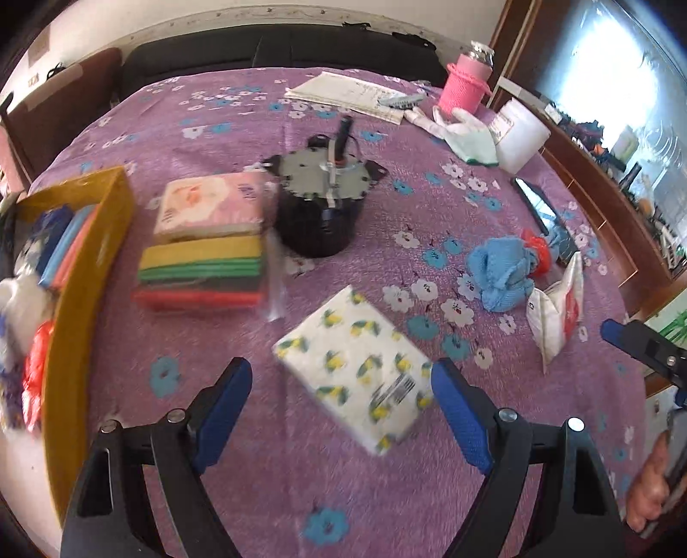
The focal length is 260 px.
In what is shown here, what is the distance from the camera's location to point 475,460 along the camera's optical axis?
6.2cm

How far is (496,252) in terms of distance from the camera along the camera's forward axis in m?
0.16

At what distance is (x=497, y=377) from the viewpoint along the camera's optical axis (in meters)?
0.15

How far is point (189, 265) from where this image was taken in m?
0.14

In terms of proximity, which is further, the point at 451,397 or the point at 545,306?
the point at 545,306

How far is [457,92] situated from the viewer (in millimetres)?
369

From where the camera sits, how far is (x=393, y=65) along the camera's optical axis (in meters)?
1.01

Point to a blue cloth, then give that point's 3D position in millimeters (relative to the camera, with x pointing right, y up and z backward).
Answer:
(500,273), at (109, 11, -158)

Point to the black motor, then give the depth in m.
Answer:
(320,206), 0.138 m

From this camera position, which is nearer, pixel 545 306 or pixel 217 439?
pixel 217 439

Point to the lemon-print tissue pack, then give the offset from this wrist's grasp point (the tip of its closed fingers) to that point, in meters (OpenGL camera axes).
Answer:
(354, 367), offset (0.006, -0.003, 0.009)

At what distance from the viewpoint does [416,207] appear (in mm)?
226

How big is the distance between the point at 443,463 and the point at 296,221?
16.6 cm

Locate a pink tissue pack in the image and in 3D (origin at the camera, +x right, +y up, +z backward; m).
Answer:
(211, 206), at (-0.087, 0.054, -0.154)

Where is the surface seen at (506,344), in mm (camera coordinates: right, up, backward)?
(123, -42, -167)

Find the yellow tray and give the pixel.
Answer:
[71,301]

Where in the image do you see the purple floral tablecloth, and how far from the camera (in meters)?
[215, 129], 0.241 meters

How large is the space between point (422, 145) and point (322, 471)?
1.181 feet

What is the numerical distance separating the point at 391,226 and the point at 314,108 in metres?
0.25

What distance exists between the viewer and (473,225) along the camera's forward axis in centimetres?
23.2

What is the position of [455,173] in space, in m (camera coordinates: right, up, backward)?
(0.137, 0.140, -0.279)

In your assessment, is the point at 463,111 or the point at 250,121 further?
the point at 463,111
